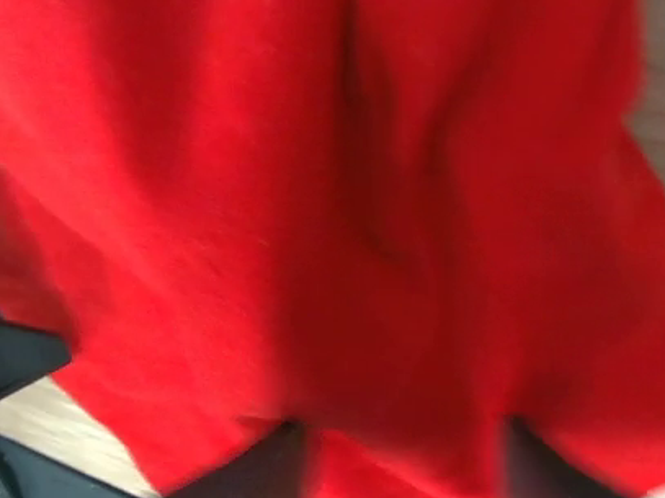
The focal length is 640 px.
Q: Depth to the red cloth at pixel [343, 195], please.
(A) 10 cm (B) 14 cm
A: (B)
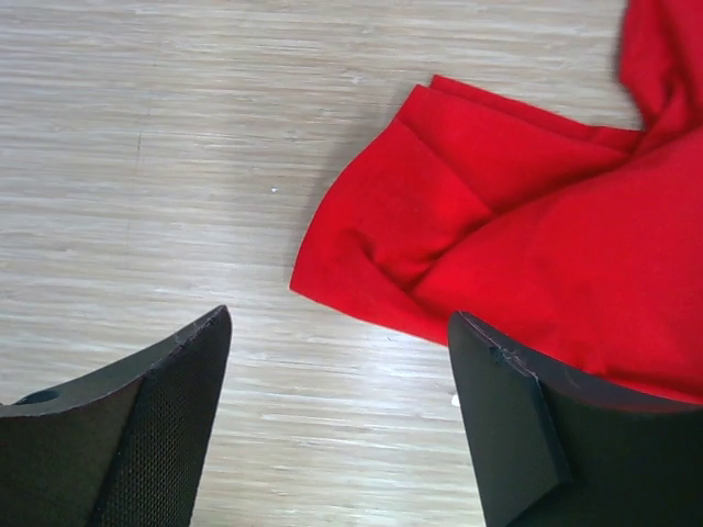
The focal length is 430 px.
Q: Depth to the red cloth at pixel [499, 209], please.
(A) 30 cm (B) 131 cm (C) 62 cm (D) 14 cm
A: (A)
